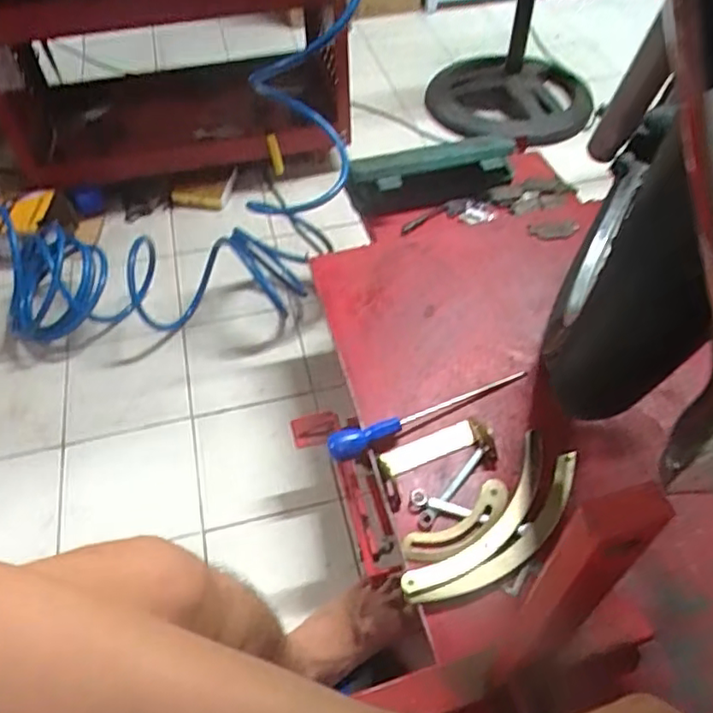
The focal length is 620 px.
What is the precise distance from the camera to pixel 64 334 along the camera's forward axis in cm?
105.3

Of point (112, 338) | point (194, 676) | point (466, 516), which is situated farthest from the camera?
point (112, 338)

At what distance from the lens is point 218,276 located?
3.700ft

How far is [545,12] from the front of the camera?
1.330 m

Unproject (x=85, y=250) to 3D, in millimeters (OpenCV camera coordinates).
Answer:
(-458, -179, 1051)

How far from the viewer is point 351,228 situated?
119.9cm

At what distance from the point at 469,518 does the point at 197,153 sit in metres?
0.976

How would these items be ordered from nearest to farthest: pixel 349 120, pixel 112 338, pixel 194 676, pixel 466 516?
pixel 194 676 < pixel 466 516 < pixel 112 338 < pixel 349 120

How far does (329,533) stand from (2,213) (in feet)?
2.472

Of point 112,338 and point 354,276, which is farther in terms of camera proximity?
point 112,338

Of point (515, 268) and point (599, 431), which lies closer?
point (599, 431)

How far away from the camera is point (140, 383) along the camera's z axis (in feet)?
3.379

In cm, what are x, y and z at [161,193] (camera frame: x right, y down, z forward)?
(-37.8, -31.6, 120.3)

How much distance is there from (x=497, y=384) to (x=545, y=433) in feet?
0.283

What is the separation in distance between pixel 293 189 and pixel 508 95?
20.37 inches

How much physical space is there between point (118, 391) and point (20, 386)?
157 millimetres

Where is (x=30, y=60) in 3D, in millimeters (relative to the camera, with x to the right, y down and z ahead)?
(-635, -577, 1209)

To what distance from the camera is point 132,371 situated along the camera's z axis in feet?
3.444

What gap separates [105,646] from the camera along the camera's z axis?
23.3 cm

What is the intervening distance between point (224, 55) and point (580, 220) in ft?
2.673

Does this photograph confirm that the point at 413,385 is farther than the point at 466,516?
Yes

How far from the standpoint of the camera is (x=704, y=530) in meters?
0.658

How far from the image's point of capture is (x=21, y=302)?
1.055 meters
